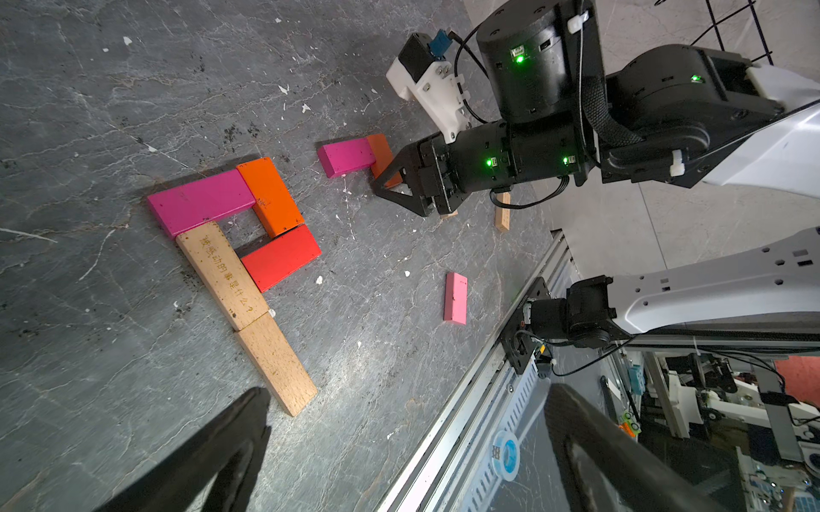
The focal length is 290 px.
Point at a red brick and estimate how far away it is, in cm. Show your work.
Location: (282, 257)
Opposite edges: (250, 276), (313, 237)
Span in pixels = sqrt((313 - 250)**2 + (276 - 237)**2) = 74 px
Physical span ~ 5.7 cm
Depth = focal length * physical span / span in pixels = 290 * 5.7 / 74 = 22.3 cm
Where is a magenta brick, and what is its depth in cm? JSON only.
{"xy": [202, 201], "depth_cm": 20.2}
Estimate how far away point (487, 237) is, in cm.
47.8
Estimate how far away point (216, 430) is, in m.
0.073
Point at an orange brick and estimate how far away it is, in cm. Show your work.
Location: (270, 197)
Opposite edges: (255, 202), (285, 186)
Span in pixels = sqrt((285 - 255)**2 + (202 - 186)**2) = 34 px
Physical span ~ 2.7 cm
Depth = focal length * physical span / span in pixels = 290 * 2.7 / 34 = 23.0 cm
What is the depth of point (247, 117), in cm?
25.0
